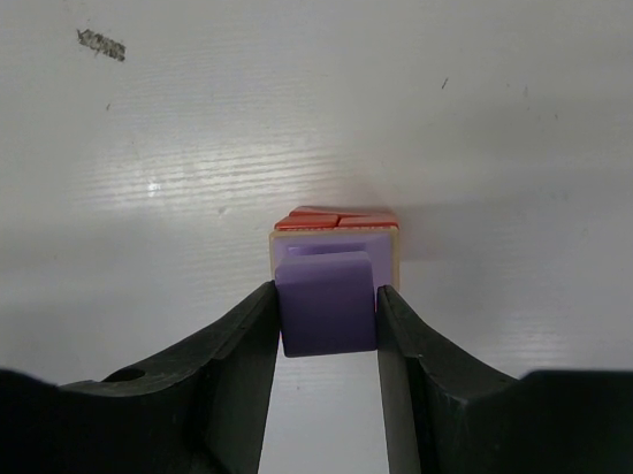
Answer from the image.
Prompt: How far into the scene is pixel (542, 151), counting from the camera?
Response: ~25.5 cm.

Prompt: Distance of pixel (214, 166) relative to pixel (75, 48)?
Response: ~10.9 cm.

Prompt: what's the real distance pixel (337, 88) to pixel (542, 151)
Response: ~12.5 cm.

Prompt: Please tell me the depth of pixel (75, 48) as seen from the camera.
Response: ~28.0 cm.

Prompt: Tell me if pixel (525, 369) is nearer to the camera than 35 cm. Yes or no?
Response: Yes.

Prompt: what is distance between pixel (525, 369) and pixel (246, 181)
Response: ~21.1 cm.

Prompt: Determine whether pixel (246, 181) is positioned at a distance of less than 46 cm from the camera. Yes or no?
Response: Yes.

